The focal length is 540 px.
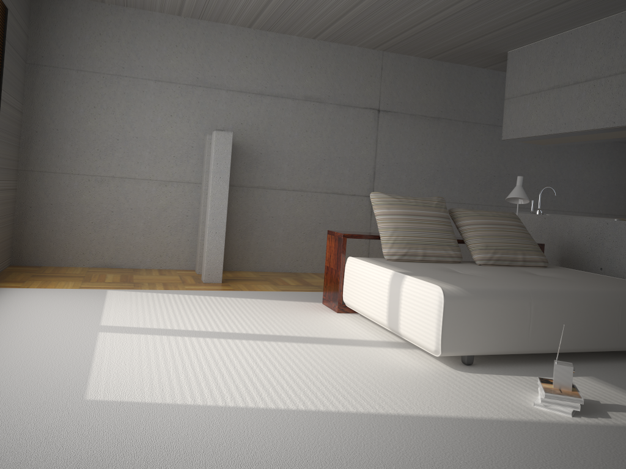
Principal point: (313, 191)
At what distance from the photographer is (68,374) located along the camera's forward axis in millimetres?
2849

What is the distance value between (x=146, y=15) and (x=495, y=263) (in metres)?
4.91

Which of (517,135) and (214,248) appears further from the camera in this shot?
(517,135)

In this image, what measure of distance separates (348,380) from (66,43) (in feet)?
17.2

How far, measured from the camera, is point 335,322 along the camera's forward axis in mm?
4495

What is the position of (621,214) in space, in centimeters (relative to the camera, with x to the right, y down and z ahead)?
(516, 38, 905)

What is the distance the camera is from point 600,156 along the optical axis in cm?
889

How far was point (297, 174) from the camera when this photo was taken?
722 cm

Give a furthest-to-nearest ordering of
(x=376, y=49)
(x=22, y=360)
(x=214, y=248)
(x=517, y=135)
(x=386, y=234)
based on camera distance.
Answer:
(x=376, y=49)
(x=517, y=135)
(x=214, y=248)
(x=386, y=234)
(x=22, y=360)

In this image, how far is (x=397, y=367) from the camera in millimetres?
3382

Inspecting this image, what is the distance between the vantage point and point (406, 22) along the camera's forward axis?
6.32 meters

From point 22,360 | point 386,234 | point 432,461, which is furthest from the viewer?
point 386,234

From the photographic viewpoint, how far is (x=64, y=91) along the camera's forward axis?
6.29 metres

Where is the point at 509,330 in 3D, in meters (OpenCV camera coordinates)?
(1.28, 0.91, 3.52)

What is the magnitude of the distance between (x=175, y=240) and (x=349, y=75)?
3.21 meters

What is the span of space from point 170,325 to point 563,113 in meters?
4.87

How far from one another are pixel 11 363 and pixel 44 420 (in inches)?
33.2

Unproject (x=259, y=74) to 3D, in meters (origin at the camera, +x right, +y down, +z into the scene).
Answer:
(-0.70, -1.52, 7.03)

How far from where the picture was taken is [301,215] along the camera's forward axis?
23.8 feet

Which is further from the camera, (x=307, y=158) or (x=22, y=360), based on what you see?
(x=307, y=158)

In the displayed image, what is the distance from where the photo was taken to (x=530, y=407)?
2.86m

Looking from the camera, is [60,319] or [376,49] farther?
[376,49]

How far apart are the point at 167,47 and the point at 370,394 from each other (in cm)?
518
